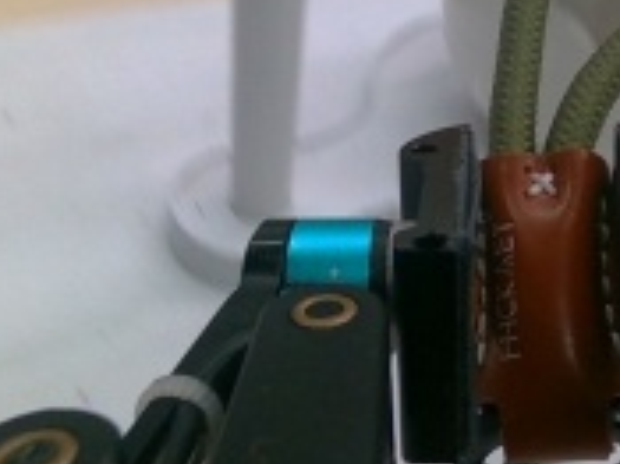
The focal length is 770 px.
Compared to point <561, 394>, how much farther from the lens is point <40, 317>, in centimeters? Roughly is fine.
The additional distance from the camera to point <40, 317>, beyond point <561, 394>, is 16 centimeters.

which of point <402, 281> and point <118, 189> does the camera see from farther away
Between point <402, 281> and point <118, 189>, the object deeper in the scene is point <118, 189>.

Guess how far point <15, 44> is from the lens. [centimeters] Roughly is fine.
The estimated depth of point <15, 44> from the camera is 35 centimeters.

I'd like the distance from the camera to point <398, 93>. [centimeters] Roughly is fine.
The depth of point <398, 93> is 33 centimeters.

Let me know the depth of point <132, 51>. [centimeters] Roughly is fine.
The camera is separated from point <132, 51> by 35 centimeters.

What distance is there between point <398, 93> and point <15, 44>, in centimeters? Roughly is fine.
The real-world distance between point <398, 93> and point <15, 44> is approximately 16 centimeters.

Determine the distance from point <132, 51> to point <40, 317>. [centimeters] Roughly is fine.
The real-world distance between point <132, 51> and point <40, 317> is approximately 15 centimeters.

